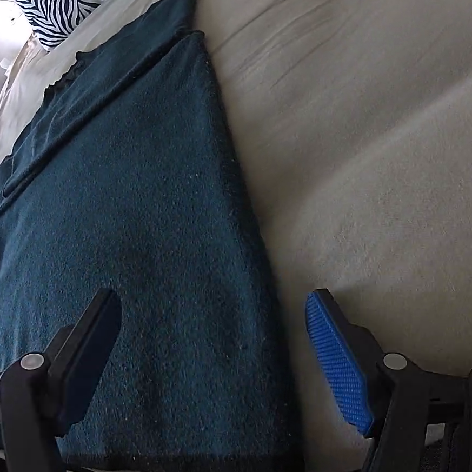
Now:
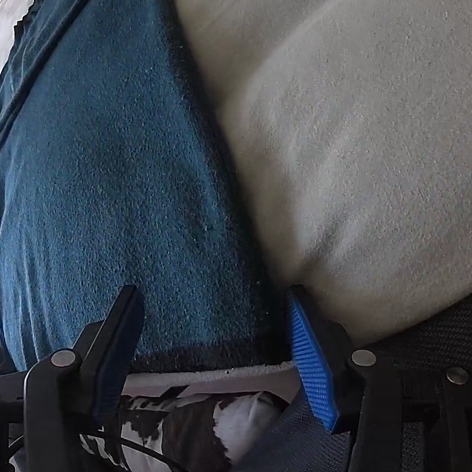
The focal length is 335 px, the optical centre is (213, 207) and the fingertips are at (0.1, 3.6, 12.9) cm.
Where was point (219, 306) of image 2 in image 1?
[241, 422]
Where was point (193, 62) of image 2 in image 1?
[243, 179]
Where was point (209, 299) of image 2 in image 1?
[232, 414]
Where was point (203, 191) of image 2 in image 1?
[242, 310]
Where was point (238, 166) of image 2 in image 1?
[281, 292]
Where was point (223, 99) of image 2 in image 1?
[268, 221]
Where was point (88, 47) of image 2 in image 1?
[125, 135]
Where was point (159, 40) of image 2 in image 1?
[209, 148]
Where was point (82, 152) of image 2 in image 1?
[103, 241]
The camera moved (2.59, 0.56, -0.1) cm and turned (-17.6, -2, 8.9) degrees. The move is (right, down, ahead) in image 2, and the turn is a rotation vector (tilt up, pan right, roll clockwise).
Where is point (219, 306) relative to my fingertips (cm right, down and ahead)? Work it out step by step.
Same point in image 1: (241, 422)
Lens distortion: too large to triangulate
Estimated depth ≈ 13.5 cm
Right of the camera = (x - centre x) * depth / focal length = (219 - 213) * 13.5 / 335 = 0.2 cm
Down from the camera = (y - centre y) * depth / focal length = (306 - 207) * 13.5 / 335 = 4.0 cm
Offset = (right, down, depth) - fingertips = (0.2, 4.0, 13.5) - (0.1, 3.6, 12.9) = (0.1, 0.4, 0.6) cm
Between the fingers? yes
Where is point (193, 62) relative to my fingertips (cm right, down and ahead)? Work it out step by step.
Same point in image 1: (243, 179)
Lens distortion: significant, but it mostly cancels in the depth
With the camera's turn undone = (243, 179) rotated by (17.6, 2, -8.9) degrees = (244, 63)
Shift in x = 244 - 193 = 51 px
Pixels from centre = 244 - 213 = 31 px
Depth = (focal length * move right - pixels from centre * move ahead) / shift = (335 * 2.59 - 31 * (-0.1)) / 51 = (867.65 - (-3.1)) / 51 = 870.75 / 51 = 17.1 cm
Right of the camera ≈ -1.1 cm
Down from the camera ≈ -7.9 cm
Offset = (right, down, depth) - fingertips = (-1.1, -7.9, 17.1) - (0.1, 3.6, 12.9) = (-1.2, -11.5, 4.2) cm
Between the fingers? no
